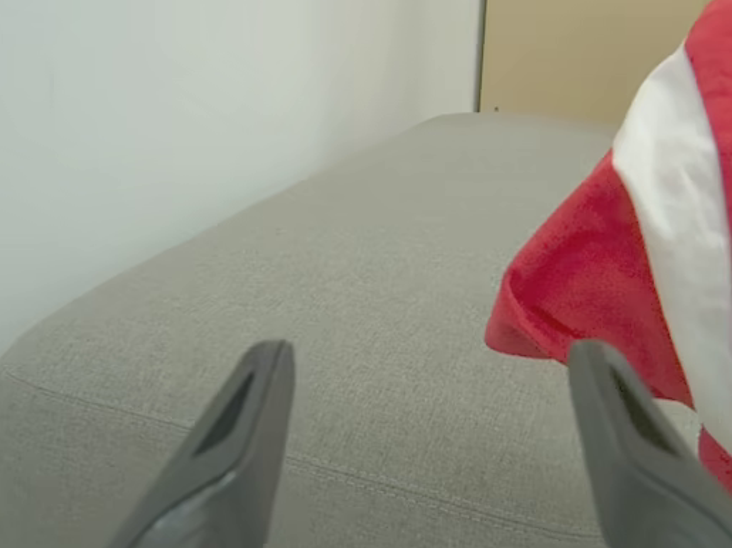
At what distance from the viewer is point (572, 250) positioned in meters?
0.227

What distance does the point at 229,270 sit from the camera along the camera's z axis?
2.045 ft

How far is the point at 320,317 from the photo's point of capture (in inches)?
21.03

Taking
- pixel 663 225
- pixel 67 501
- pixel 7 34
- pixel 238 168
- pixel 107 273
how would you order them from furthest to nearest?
1. pixel 238 168
2. pixel 107 273
3. pixel 7 34
4. pixel 67 501
5. pixel 663 225

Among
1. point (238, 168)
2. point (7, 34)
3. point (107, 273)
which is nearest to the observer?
point (7, 34)

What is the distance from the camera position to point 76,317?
0.586 m

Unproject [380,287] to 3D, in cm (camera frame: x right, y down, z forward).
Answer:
(1.3, 1.1, 57.1)

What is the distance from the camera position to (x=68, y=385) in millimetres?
520

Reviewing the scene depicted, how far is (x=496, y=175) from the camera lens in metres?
0.888

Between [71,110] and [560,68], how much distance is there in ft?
4.038

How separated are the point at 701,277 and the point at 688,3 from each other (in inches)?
62.34

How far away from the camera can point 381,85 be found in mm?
1393

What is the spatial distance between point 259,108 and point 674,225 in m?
0.944

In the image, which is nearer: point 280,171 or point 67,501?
point 67,501

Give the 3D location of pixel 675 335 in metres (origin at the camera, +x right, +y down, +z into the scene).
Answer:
(0.099, 0.020, 0.210)

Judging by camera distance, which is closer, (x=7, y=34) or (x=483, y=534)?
(x=483, y=534)

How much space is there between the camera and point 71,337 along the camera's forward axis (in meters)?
0.558

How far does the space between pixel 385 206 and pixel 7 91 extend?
40.0cm

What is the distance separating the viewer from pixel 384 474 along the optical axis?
0.416 m

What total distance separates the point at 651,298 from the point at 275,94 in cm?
96.6

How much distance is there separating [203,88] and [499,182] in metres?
0.428

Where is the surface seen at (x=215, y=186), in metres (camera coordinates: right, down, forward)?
(-0.215, -0.126, 1.039)

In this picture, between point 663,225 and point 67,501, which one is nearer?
point 663,225
